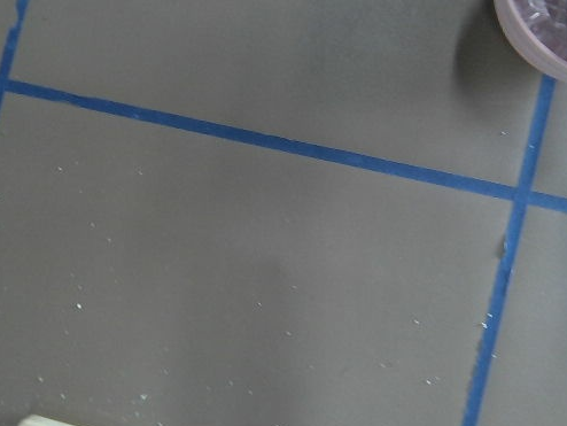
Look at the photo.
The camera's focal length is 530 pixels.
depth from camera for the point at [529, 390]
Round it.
Estimated at 15 inches.
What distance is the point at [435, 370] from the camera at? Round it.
Around 15 inches.
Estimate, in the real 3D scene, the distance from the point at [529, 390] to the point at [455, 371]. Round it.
They're about 2 inches apart.
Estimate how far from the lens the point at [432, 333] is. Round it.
The depth is 15 inches.
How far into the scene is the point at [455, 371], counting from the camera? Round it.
The depth is 15 inches.
